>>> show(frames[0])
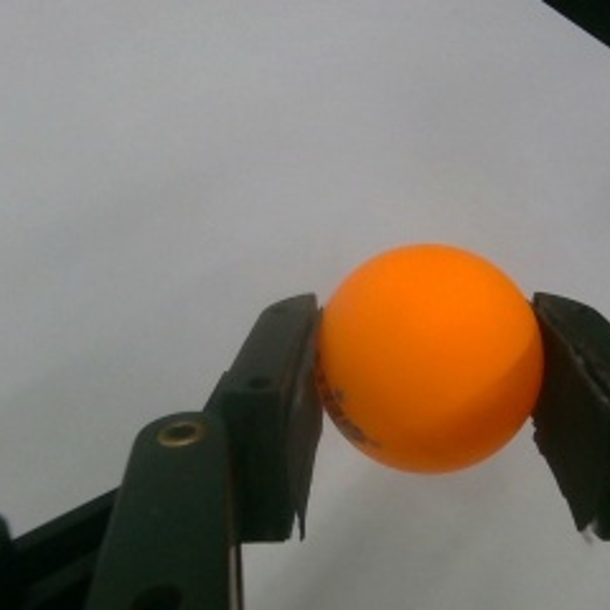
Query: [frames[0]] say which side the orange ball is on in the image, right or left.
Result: right
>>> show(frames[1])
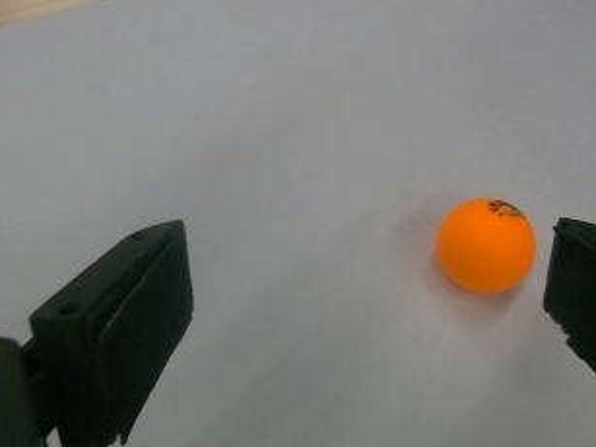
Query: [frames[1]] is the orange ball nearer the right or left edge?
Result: right
